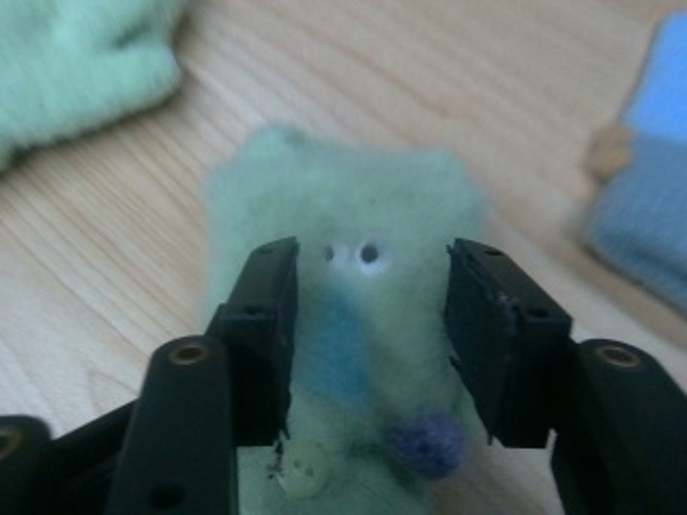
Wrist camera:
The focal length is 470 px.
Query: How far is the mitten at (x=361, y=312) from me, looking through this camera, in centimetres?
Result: 10.7 centimetres.
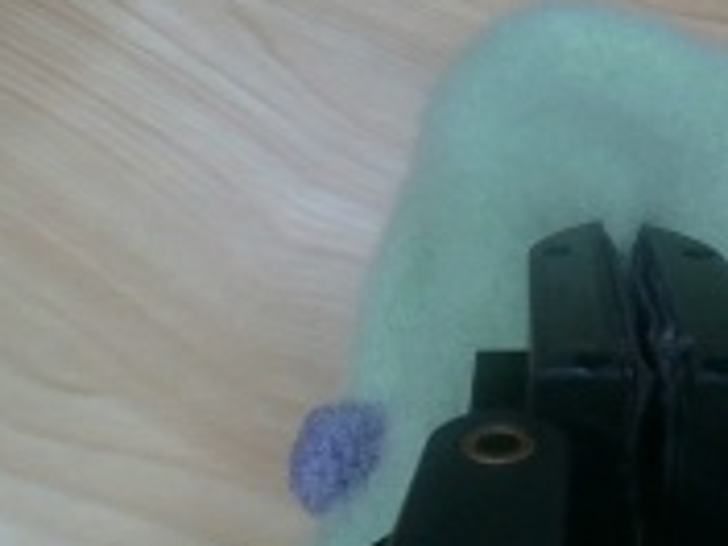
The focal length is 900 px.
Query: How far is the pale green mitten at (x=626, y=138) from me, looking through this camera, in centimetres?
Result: 14.3 centimetres.
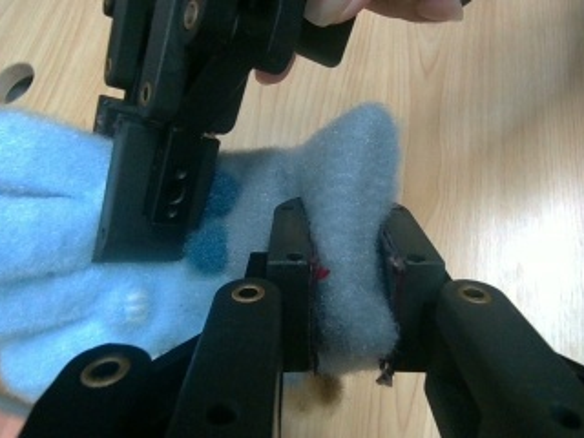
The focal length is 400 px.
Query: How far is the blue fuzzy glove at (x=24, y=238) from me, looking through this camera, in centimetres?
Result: 9.3 centimetres.
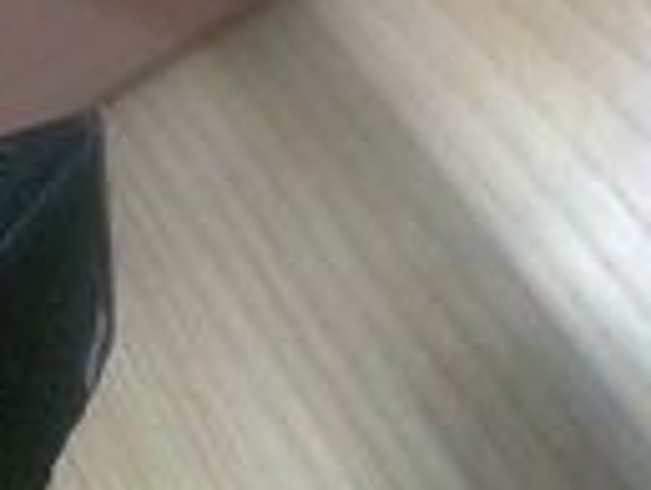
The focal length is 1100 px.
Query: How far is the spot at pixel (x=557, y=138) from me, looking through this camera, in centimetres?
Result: 17.0 centimetres.
